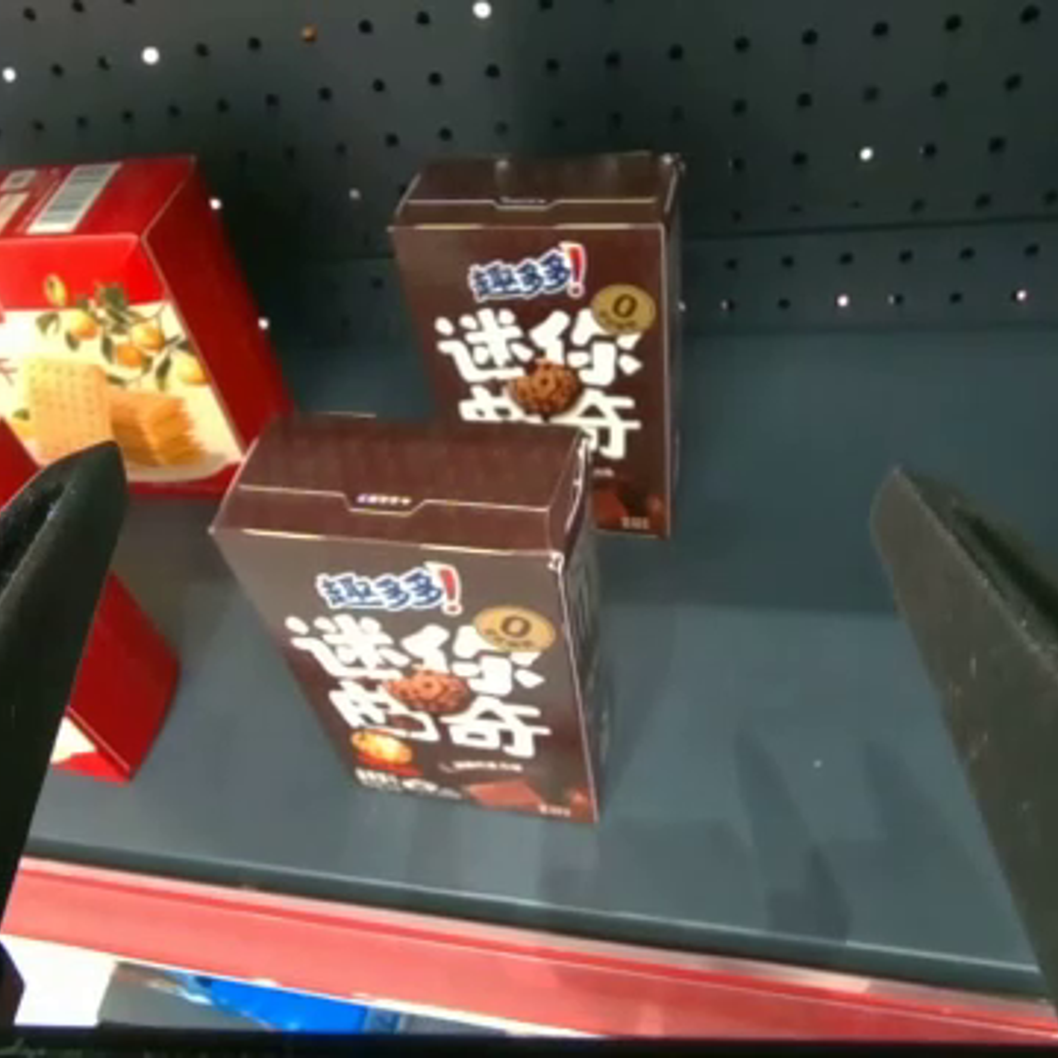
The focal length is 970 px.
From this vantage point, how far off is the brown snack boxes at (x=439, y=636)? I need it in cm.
25.3 centimeters
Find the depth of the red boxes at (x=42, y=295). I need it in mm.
372 millimeters
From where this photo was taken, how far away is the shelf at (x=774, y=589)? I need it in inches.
14.9 inches
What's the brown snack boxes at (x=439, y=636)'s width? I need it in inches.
3.5 inches
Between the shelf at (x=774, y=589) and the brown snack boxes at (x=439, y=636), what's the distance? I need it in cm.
18.4 centimeters
